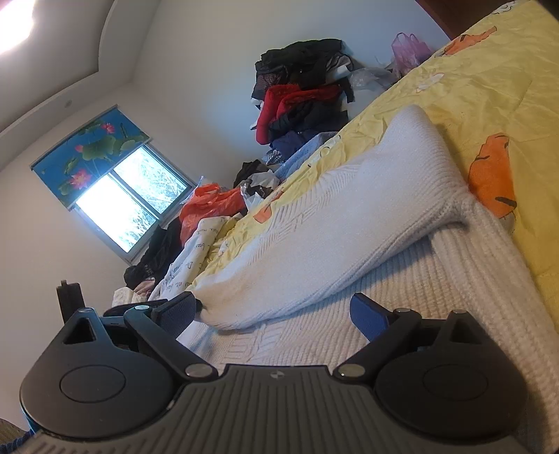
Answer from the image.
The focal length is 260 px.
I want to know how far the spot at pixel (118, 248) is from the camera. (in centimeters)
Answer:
198.8
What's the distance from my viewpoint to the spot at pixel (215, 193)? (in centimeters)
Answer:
106.0
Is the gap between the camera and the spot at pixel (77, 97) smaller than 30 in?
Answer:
No.
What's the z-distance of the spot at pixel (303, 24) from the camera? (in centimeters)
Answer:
161.0
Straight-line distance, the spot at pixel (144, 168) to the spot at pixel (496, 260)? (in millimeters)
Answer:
2846
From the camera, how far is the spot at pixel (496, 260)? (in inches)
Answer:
3.5
